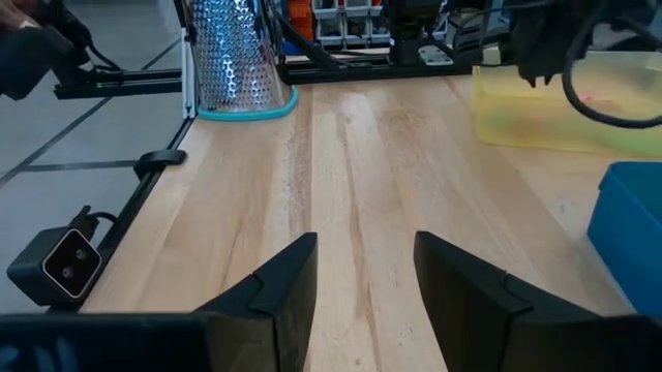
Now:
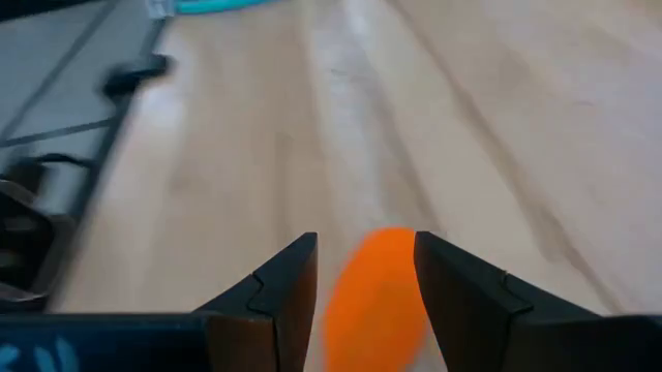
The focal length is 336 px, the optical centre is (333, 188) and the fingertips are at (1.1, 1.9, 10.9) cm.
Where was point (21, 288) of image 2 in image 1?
[69, 292]
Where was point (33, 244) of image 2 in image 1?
[82, 267]
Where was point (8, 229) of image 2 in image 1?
[76, 255]
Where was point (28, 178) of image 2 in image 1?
[88, 227]
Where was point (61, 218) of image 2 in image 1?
[99, 254]
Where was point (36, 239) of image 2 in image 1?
[84, 264]
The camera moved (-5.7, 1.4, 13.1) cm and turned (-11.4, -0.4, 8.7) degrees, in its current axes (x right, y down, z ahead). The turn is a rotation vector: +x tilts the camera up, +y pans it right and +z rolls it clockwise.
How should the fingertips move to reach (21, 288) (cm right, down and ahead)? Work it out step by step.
Same point in image 1: (69, 292)
Lens distortion: small
With the camera's turn undone = (69, 292) rotated by (11.4, 0.4, -8.7) degrees = (99, 258)
Parallax in x = 99 - 21 = 78 px
Pixels from centre = 99 - 333 = -234 px
Depth = (focal length * move right - pixels from centre * move ahead) / parallax = (336 * (-5.7) - (-234) * 13.1) / 78 = (-1915.2 - (-3065.4)) / 78 = 1150.2 / 78 = 14.7 cm
Right of the camera ~ -13.8 cm
Down from the camera ~ 4.4 cm
Offset = (right, down, depth) - fingertips = (-13.8, 4.4, 14.7) - (1.1, 1.9, 10.9) = (-14.9, 2.5, 3.8) cm
Between the fingers? no
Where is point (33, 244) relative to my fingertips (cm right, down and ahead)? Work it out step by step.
Same point in image 1: (82, 267)
Lens distortion: small
With the camera's turn undone = (82, 267) rotated by (11.4, 0.4, -8.7) degrees = (104, 234)
Parallax in x = 104 - 33 = 71 px
Pixels from centre = 104 - 333 = -229 px
Depth = (focal length * move right - pixels from centre * move ahead) / parallax = (336 * (-5.7) - (-229) * 13.1) / 71 = (-1915.2 - (-2999.9)) / 71 = 1084.7 / 71 = 15.3 cm
Right of the camera = (x - centre x) * depth / focal length = (33 - 333) * 15.3 / 336 = -13.7 cm
Down from the camera = (y - centre y) * depth / focal length = (244 - 188) * 15.3 / 336 = 2.6 cm
Offset = (right, down, depth) - fingertips = (-13.7, 2.6, 15.3) - (1.1, 1.9, 10.9) = (-14.8, 0.7, 4.4) cm
Between the fingers? no
